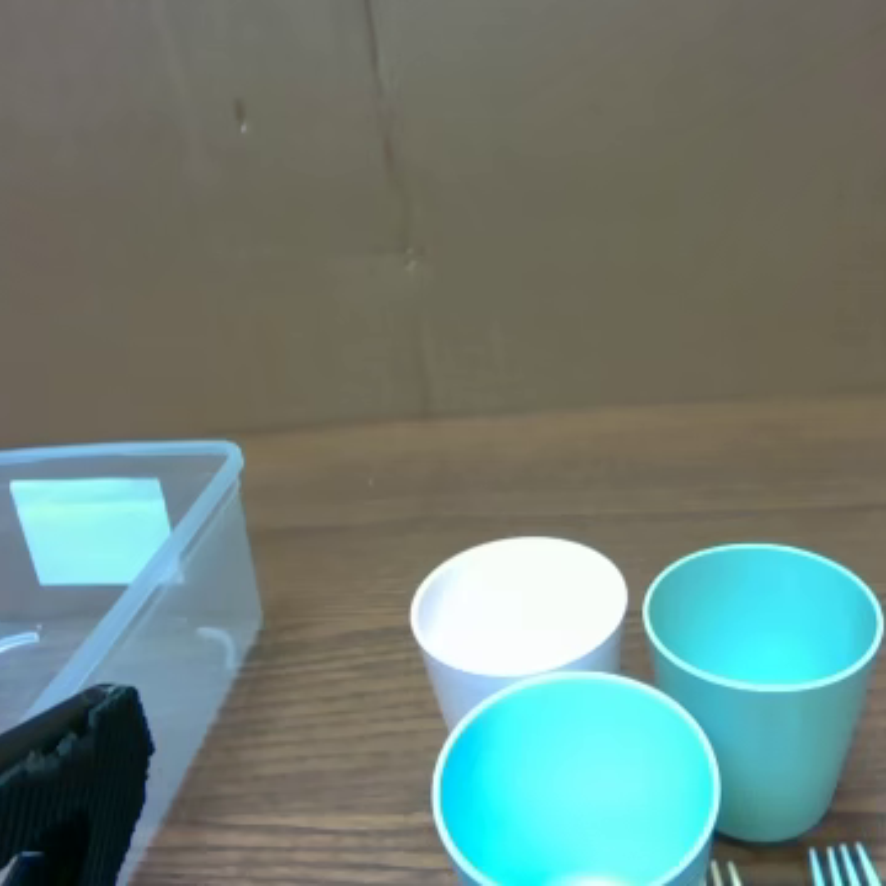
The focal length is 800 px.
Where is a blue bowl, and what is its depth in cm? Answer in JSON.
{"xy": [579, 766], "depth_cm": 25.2}
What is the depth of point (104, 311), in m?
0.613
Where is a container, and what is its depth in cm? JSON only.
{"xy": [15, 577], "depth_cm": 42.3}
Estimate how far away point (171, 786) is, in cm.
32.1
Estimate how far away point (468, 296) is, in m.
0.596
